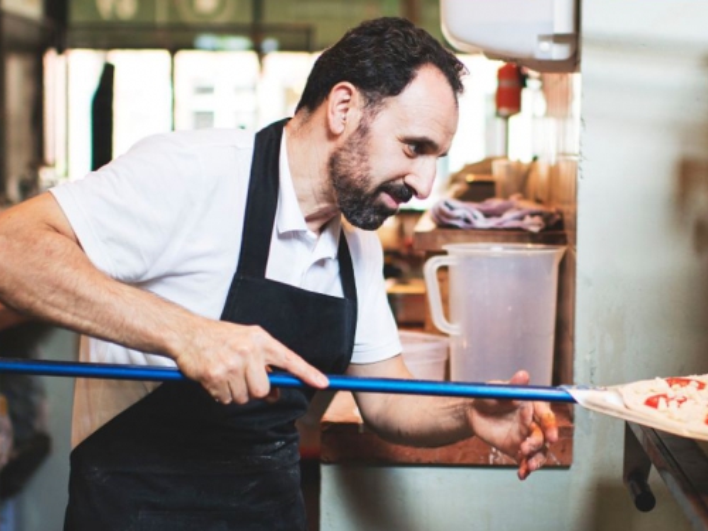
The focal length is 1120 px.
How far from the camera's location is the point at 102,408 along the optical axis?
200 centimetres

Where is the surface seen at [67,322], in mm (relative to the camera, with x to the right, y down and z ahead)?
(-402, 80, 1639)

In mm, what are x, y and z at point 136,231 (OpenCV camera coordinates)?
(-343, -54, 1835)

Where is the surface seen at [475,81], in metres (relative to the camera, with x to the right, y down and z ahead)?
(0.92, -1.41, 8.53)

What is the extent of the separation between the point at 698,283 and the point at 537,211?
91cm

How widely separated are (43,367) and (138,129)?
7.96 meters

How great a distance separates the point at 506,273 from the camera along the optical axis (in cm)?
239

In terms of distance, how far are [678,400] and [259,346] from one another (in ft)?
1.84

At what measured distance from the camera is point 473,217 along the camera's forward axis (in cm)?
289

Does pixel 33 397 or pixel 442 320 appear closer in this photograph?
pixel 442 320

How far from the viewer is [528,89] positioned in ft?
15.1

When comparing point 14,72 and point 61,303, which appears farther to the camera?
point 14,72

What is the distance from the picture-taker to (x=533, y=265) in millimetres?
2383

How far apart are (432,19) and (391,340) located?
6945 mm

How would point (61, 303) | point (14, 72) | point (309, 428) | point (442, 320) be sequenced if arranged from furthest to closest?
point (14, 72) → point (309, 428) → point (442, 320) → point (61, 303)

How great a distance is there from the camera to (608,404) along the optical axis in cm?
142

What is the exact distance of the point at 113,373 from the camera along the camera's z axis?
1557mm

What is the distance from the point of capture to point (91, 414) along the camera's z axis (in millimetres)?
2002

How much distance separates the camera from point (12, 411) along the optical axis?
445 cm

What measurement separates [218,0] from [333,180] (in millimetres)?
7466

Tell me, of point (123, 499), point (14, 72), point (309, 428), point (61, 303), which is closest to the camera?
point (61, 303)

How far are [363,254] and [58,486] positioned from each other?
2.64 meters

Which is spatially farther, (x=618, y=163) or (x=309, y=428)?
(x=309, y=428)
